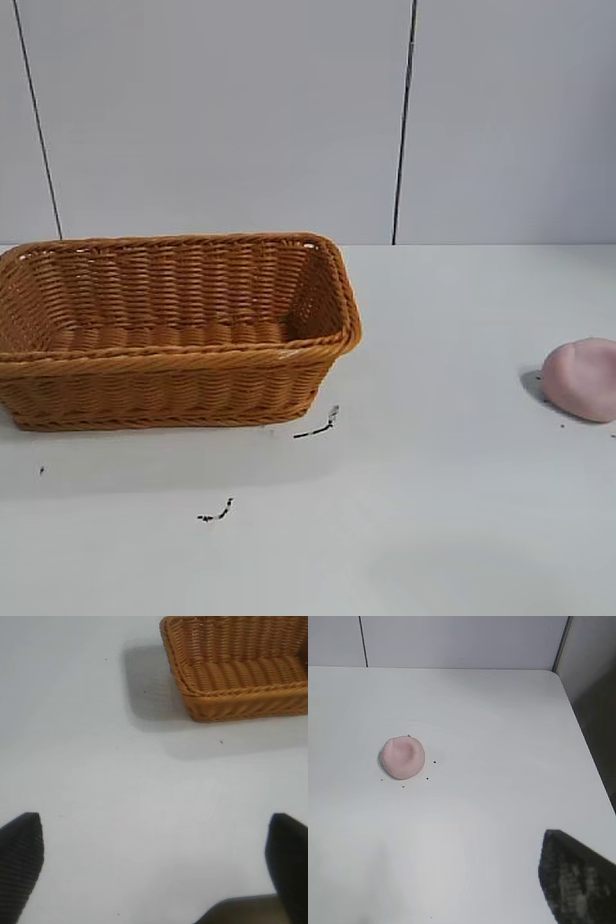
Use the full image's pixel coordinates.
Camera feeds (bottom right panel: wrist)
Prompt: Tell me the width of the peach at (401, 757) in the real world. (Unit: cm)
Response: 6.9 cm

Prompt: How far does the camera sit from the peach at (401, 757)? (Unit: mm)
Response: 500 mm

